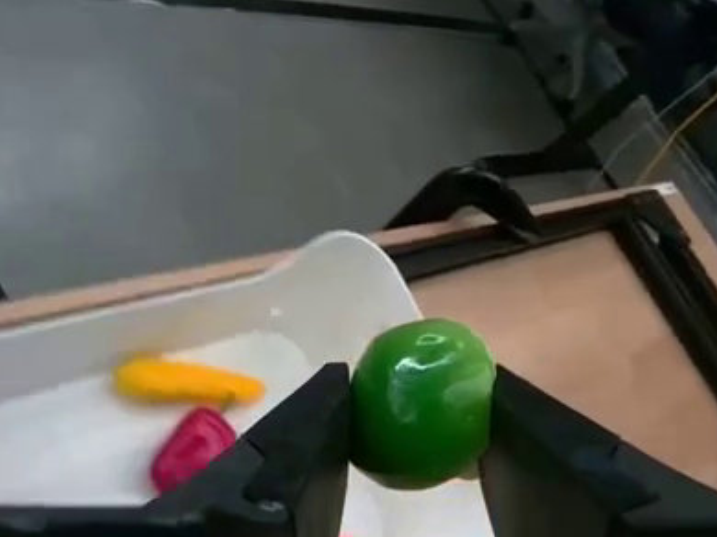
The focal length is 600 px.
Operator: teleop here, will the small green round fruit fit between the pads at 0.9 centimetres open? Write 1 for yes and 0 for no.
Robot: 0
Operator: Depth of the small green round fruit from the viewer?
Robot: 9.2 centimetres
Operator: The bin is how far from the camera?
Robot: 22.8 centimetres
